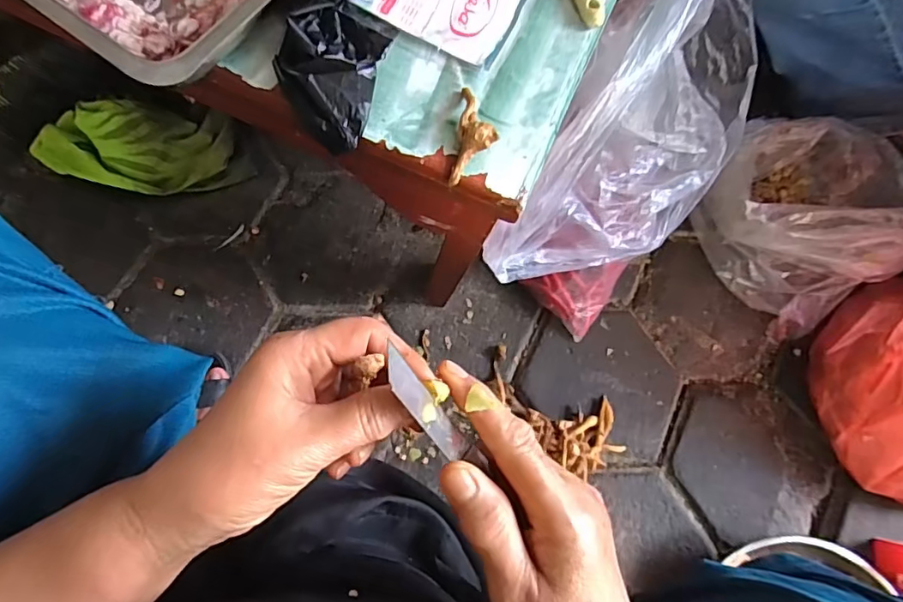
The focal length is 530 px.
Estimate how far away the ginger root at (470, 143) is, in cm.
38.0
